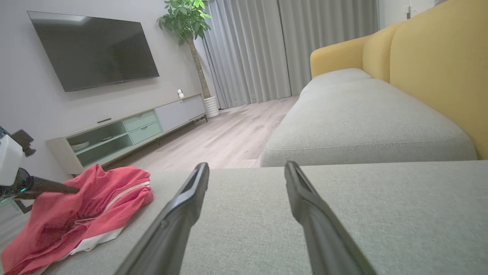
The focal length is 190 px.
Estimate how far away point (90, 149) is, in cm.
179.2
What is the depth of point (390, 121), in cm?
53.0
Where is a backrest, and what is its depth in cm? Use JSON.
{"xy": [439, 43], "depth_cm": 58.6}
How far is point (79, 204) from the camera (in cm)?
33.3
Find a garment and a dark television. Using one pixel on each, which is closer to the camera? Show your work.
Garment: at (80, 220), depth ≈ 34.0 cm
Dark television: at (95, 47), depth ≈ 198.8 cm
Compare the depths: 34.0 < 198.8
Closer: garment
